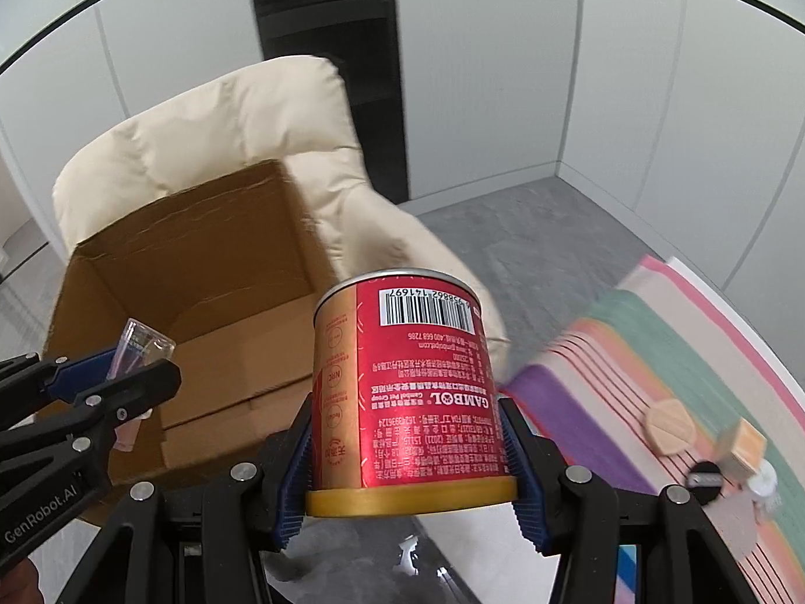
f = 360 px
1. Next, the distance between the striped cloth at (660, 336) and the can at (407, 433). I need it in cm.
~44.5cm
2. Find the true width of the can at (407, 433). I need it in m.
~0.048m
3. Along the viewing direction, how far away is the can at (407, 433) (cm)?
~7.6cm
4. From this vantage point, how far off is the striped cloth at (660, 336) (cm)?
~37.8cm
